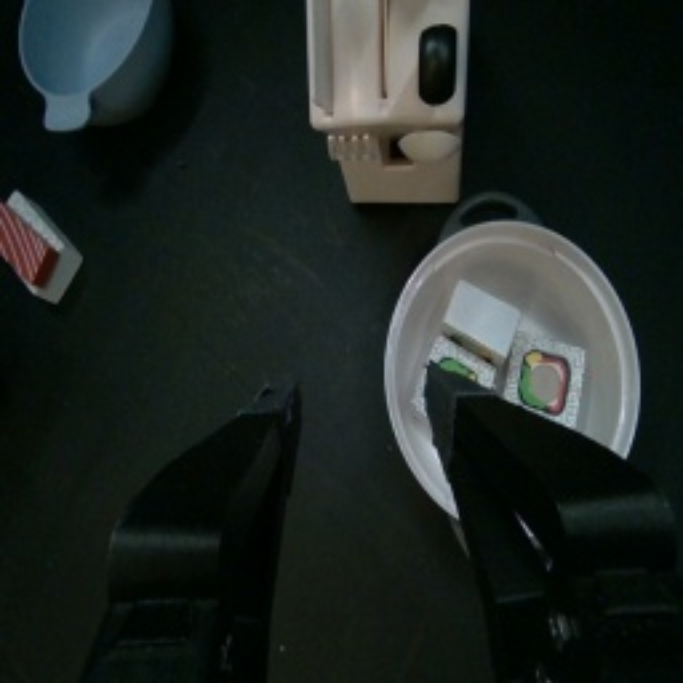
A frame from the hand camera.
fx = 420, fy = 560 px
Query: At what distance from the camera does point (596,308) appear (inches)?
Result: 9 inches
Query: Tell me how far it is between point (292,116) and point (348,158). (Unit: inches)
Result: 5 inches
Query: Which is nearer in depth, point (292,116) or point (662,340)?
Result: Point (662,340)
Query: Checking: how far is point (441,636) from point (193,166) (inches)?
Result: 13 inches
